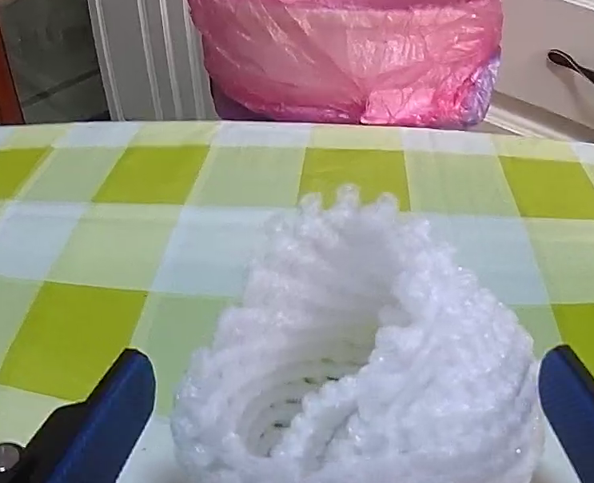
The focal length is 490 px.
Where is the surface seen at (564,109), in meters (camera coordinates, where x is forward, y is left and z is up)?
(0.447, -0.276, 0.137)

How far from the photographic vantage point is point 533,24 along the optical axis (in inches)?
16.53

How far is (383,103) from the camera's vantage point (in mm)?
306

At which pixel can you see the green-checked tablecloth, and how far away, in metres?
(29, 333), 0.188 metres

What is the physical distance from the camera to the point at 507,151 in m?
0.274

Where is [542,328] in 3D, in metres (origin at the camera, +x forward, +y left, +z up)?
(0.179, -0.097, -0.036)

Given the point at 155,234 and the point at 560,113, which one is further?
the point at 560,113

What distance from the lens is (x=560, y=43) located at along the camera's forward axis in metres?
0.411

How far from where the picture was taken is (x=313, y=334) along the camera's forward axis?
0.137 metres

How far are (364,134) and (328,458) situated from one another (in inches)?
8.82

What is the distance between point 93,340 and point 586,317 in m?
0.203

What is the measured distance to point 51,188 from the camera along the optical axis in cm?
26.5

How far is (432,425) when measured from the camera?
0.102m

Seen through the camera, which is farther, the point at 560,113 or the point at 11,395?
the point at 560,113

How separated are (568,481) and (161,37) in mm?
968

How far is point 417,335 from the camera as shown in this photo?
0.114 meters

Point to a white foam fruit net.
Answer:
(357, 413)

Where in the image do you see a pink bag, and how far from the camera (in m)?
(349, 37), 0.275 m

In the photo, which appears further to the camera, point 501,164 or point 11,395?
point 501,164

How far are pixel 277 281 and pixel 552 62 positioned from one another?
437 mm
